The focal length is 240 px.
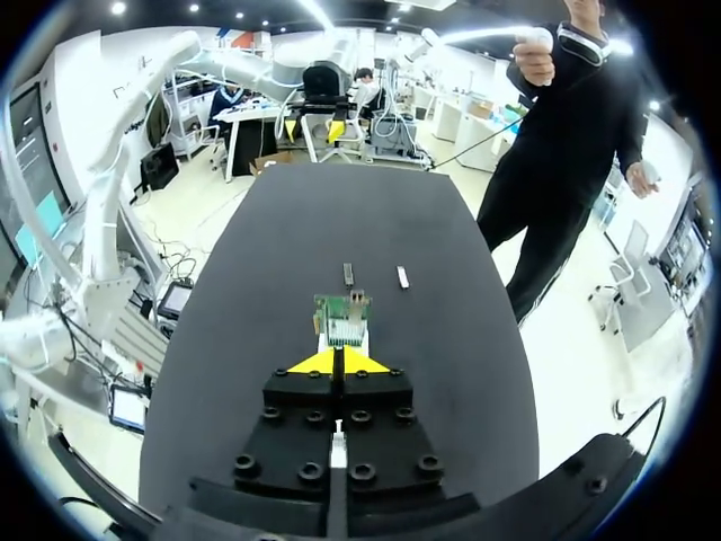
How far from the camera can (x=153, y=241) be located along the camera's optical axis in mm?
1624

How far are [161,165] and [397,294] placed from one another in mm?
3297

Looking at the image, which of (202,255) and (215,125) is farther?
(215,125)

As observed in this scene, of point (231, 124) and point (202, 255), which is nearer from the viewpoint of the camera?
point (202, 255)

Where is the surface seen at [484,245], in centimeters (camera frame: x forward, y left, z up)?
(53.7, -35.4, 4.6)

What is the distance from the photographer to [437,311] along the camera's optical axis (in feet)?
1.350

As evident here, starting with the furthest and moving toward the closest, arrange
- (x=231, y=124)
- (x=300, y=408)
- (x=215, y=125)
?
1. (x=215, y=125)
2. (x=231, y=124)
3. (x=300, y=408)

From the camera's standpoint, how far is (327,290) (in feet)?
1.454

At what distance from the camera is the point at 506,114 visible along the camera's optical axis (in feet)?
8.076

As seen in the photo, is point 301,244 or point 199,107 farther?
point 199,107

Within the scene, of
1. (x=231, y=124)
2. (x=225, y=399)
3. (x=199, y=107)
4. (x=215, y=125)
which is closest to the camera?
(x=225, y=399)

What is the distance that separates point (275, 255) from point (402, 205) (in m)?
0.364

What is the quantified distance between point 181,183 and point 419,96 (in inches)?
201.98

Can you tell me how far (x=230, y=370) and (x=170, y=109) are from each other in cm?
364.1

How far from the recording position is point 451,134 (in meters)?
3.304

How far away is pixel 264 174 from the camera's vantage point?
0.749m

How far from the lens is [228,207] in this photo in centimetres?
190.9

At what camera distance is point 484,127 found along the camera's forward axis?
232.2 centimetres

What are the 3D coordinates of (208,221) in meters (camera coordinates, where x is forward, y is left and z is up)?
(1.791, 1.191, 0.359)

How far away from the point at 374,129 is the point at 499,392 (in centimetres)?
254.6

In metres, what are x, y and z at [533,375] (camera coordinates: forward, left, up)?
(0.975, -1.116, -0.676)

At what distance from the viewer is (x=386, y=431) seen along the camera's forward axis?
64mm

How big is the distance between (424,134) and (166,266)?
406.7cm
